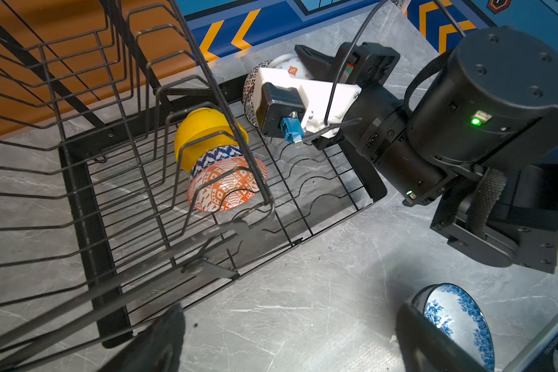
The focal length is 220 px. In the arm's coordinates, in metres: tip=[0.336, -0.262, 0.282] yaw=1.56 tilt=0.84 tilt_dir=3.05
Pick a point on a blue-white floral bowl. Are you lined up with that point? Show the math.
Blue-white floral bowl: at (448, 307)
Spot straight below the gripper: (274, 292)
Gap right in the image ≈ 0.256 m
Gap up in the image ≈ -0.019 m
Image right, in the arm's axes = (cos(yaw), sin(yaw)) = (cos(1.56), sin(1.56)) = (0.011, 1.000)
Image up, in the arm's axes = (-sin(yaw), cos(yaw)) = (-1.000, 0.011)
Move = gap right × image right + gap up × image up = 0.256 × (0.011, 1.000) + (-0.019) × (-1.000, 0.011) = (0.022, 0.256) m
Target = tip + move = (0.336, -0.262) + (0.022, 0.256) = (0.358, -0.006) m
Distance to move = √(0.022² + 0.256²) = 0.257 m
Lined up (within 0.02 m)? 0.257 ≥ 0.02, so no
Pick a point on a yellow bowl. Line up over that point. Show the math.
Yellow bowl: at (205, 121)
Spot straight below the gripper: (274, 292)
Gap right in the image ≈ -0.100 m
Gap up in the image ≈ 0.204 m
Image right, in the arm's axes = (cos(yaw), sin(yaw)) = (cos(1.56), sin(1.56)) = (0.011, 1.000)
Image up, in the arm's axes = (-sin(yaw), cos(yaw)) = (-1.000, 0.011)
Move = gap right × image right + gap up × image up = -0.100 × (0.011, 1.000) + 0.204 × (-1.000, 0.011) = (-0.205, -0.098) m
Target = tip + move = (0.336, -0.262) + (-0.205, -0.098) = (0.131, -0.360) m
Distance to move = √((-0.205)² + (-0.098)²) = 0.227 m
Already lined up (within 0.02 m)? 0.227 ≥ 0.02, so no
